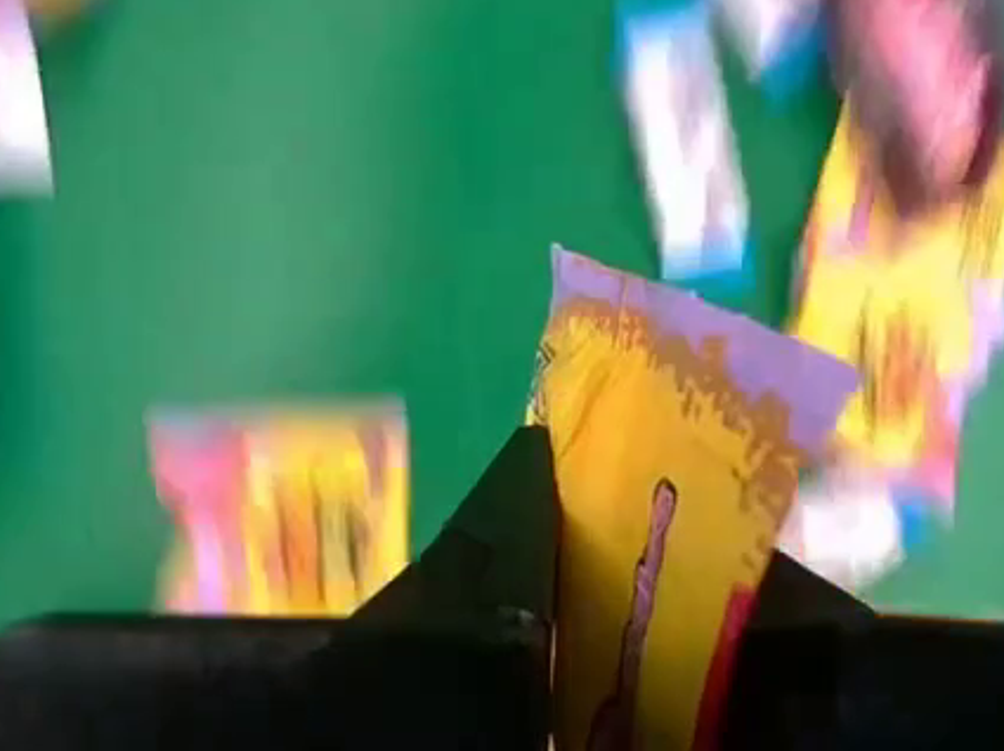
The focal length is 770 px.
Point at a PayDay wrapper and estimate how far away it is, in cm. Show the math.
Location: (282, 480)
Endpoints: (176, 516), (407, 508)
Apparent size = √((407 - 176)² + (516 - 508)²) = 231 px
True size ≈ 7.4 cm
Distance from the camera = focal length · true size / apparent size = 770 · 7.4 / 231 = 24.7 cm
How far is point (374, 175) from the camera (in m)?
0.255
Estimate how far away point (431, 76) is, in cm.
25.8
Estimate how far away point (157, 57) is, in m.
0.247
